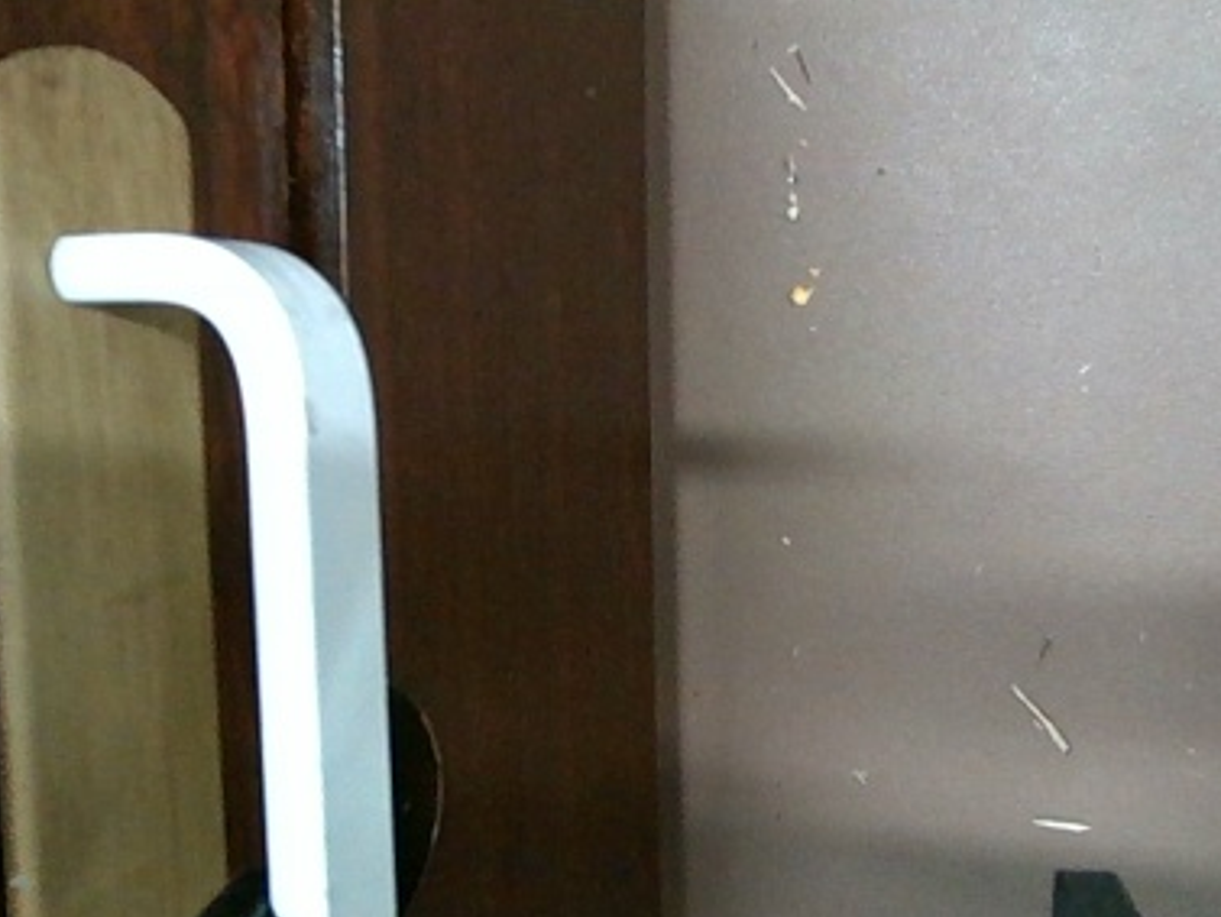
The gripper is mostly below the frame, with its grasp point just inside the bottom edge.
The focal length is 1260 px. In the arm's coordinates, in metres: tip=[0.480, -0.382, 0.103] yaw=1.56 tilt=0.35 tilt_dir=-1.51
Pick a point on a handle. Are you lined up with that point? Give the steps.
Handle: at (325, 704)
Going straight down, the gripper lands at: (897, 658)
Gap right in the image: about -0.022 m
Gap up in the image: about 0.037 m, ignoring height (the point only appears below the landing spot because of the viewpoint)
Image right, in the arm's axes = (cos(yaw), sin(yaw)) = (cos(1.56), sin(1.56)) = (0.011, 1.000)
Image up, in the arm's axes = (-sin(yaw), cos(yaw)) = (-1.000, 0.011)
Move = gap right * image right + gap up * image up = -0.022 * (0.011, 1.000) + 0.037 * (-1.000, 0.011) = (-0.037, -0.022) m
Target = tip + move = (0.480, -0.382) + (-0.037, -0.022) = (0.443, -0.404) m
Distance to move = sqrt((-0.037)^2 + (-0.022)^2) = 0.043 m
Lined up (within 0.02 m)? 0.043 >= 0.02, so no
